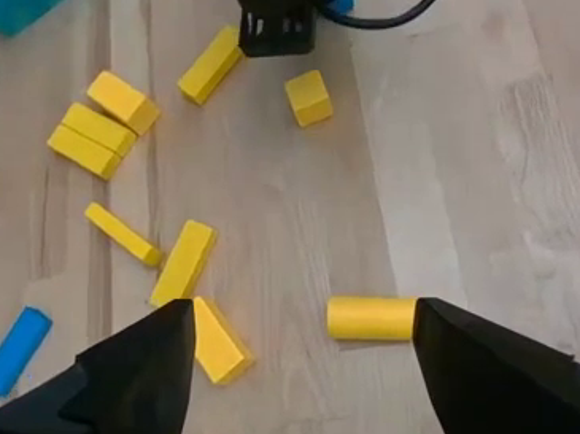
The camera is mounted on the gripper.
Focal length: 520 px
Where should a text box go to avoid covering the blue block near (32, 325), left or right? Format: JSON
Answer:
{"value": "right"}
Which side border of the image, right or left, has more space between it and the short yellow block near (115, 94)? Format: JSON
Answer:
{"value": "right"}
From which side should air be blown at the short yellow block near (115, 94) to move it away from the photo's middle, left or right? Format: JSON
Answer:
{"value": "right"}
